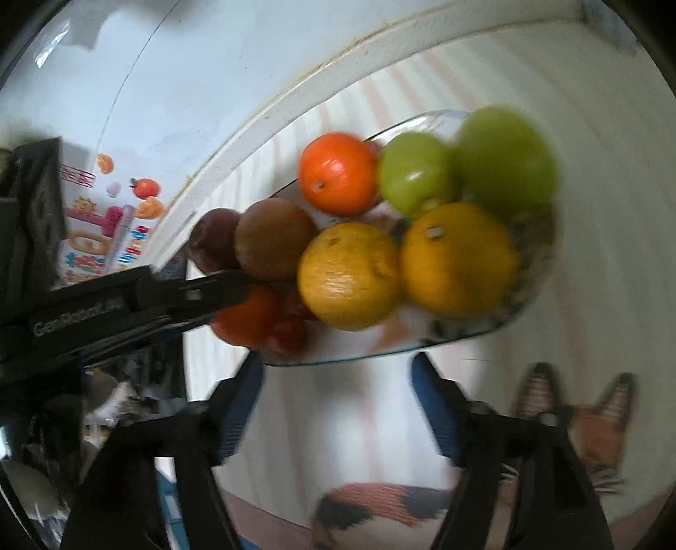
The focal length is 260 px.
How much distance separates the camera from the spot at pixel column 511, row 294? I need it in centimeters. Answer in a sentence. The spot at pixel column 511, row 294 is at a depth of 11 cm.
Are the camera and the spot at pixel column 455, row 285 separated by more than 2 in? Yep
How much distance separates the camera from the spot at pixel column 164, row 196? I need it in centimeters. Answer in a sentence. Relative to the camera, the spot at pixel column 164, row 196 sits at a depth of 39 cm.
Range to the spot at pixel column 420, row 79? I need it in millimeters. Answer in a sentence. The camera sees the spot at pixel column 420, row 79 at a depth of 195 mm.
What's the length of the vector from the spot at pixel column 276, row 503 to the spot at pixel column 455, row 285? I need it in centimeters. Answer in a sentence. The estimated distance from the spot at pixel column 455, row 285 to the spot at pixel column 276, row 503 is 28 cm.
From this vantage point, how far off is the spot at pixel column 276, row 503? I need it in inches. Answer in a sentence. From the lens, the spot at pixel column 276, row 503 is about 8 in away.
